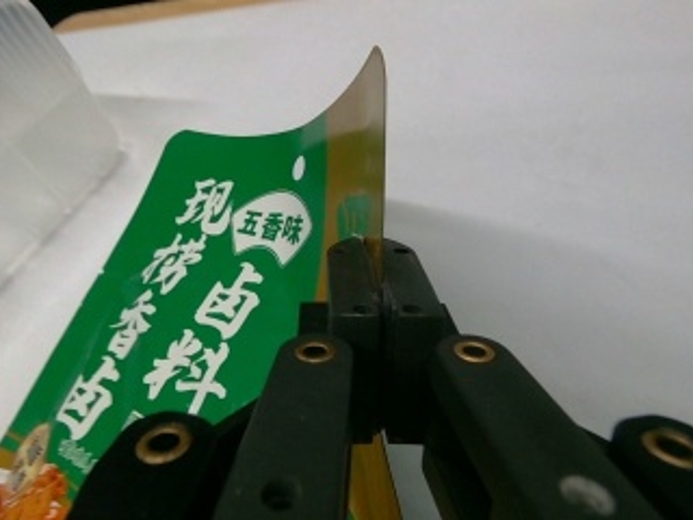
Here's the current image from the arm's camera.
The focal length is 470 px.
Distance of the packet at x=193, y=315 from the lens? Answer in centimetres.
Roughly 18.9 cm.

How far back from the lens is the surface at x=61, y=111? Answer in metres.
Roughly 0.249 m.

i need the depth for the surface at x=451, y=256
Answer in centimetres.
Roughly 17.7 cm.

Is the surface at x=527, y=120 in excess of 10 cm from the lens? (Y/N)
Y.

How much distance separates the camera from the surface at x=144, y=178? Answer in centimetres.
Roughly 27.0 cm.

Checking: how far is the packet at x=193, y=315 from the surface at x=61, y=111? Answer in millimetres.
Roughly 151 mm.

